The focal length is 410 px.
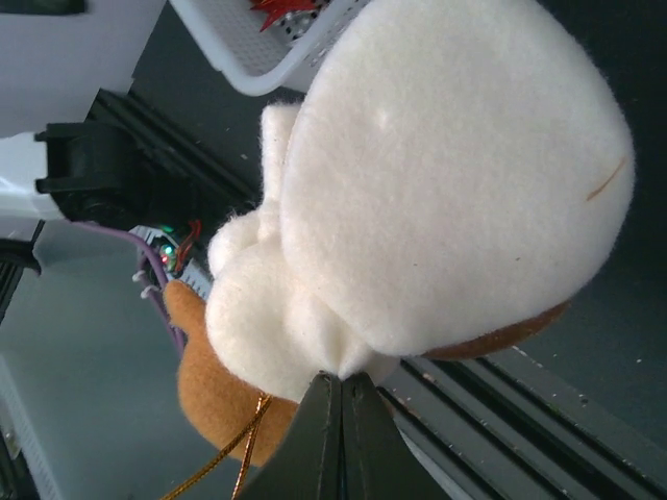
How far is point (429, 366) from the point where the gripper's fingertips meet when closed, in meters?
0.231

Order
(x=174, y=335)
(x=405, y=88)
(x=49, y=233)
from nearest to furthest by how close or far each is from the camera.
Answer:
(x=405, y=88), (x=174, y=335), (x=49, y=233)

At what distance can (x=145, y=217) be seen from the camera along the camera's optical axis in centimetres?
39.8

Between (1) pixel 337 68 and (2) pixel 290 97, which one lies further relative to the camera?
(2) pixel 290 97

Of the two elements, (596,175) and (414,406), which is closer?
(596,175)

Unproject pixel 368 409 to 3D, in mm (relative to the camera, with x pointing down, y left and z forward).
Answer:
(28, -7, 72)

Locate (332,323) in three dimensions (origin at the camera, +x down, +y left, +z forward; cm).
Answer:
(1.5, -0.1, 8.4)

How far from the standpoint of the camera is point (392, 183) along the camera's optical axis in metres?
0.080

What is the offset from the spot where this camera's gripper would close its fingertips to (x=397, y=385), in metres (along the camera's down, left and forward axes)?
(0.072, -0.050, 0.222)

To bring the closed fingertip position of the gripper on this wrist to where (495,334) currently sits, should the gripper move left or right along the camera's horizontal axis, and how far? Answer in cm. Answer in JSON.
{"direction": "right", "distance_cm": 3.4}

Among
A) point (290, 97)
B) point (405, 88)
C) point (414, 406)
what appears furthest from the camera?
point (290, 97)

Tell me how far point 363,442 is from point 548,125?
70mm

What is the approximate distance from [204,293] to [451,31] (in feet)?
1.308

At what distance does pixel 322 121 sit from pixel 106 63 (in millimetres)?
656

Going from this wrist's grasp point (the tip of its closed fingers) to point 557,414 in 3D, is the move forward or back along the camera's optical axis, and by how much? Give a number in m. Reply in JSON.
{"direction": "forward", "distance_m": 0.168}

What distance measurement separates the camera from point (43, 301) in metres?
0.628

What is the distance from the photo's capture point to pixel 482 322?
8.3 cm

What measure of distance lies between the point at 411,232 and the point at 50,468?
690mm

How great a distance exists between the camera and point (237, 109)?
45.6cm

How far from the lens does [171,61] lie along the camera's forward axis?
540 mm

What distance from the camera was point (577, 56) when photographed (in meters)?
0.081

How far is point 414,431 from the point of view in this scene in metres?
0.309

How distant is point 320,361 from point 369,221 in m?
0.031

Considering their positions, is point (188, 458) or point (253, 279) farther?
point (188, 458)

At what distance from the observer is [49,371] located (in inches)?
23.30

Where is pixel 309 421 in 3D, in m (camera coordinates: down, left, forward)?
(0.029, 0.003, 0.068)
